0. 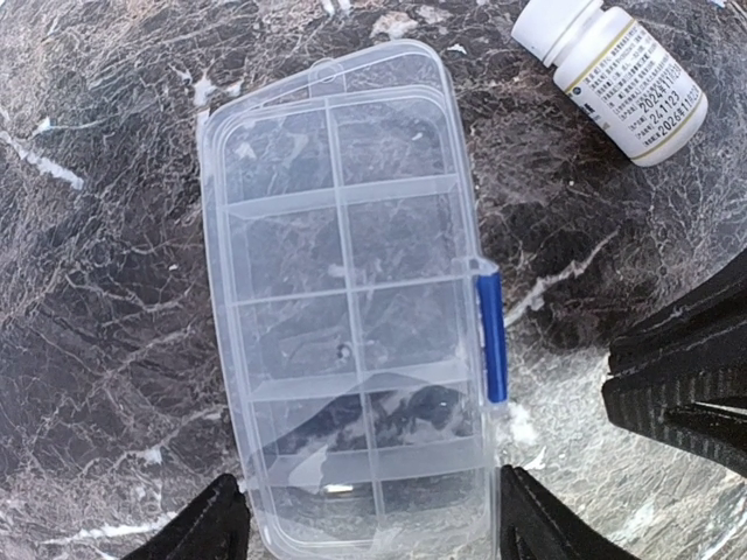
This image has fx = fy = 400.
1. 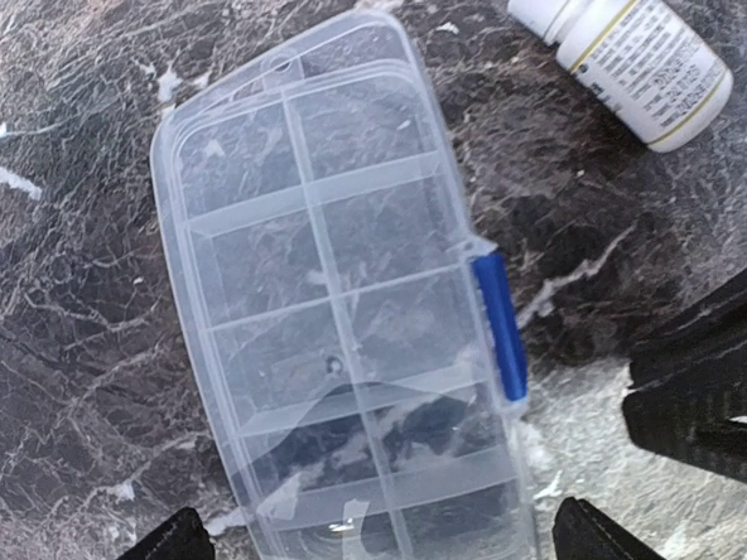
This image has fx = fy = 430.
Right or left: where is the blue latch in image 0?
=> right
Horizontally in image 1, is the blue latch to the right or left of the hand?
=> right
